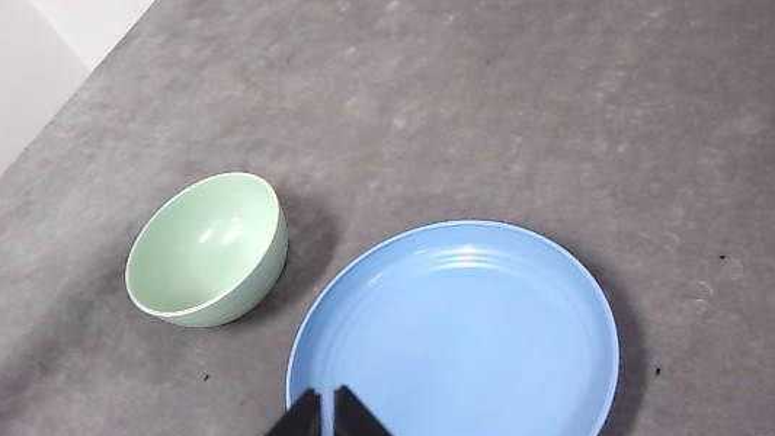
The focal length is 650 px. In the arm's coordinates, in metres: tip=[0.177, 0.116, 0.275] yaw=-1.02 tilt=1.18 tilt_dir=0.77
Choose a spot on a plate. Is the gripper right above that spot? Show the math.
Plate: pixel (458, 364)
Where the gripper would land: below the image
Gap right in the image: about -0.030 m
Gap up in the image: about 0.162 m
Image right, in the arm's axes = (cos(yaw), sin(yaw)) = (cos(-1.02), sin(-1.02)) = (0.523, -0.852)
Image up, in the arm's axes = (-sin(yaw), cos(yaw)) = (0.852, 0.523)
Move = gap right * image right + gap up * image up = -0.030 * (0.523, -0.852) + 0.162 * (0.852, 0.523) = (0.122, 0.110) m
New position = tip + move = (0.177, 0.116) + (0.122, 0.110) = (0.299, 0.226) m
Distance to move = sqrt(0.122^2 + 0.110^2) = 0.164 m
Lined up (within 0.02 m)? 0.164 >= 0.02, so no
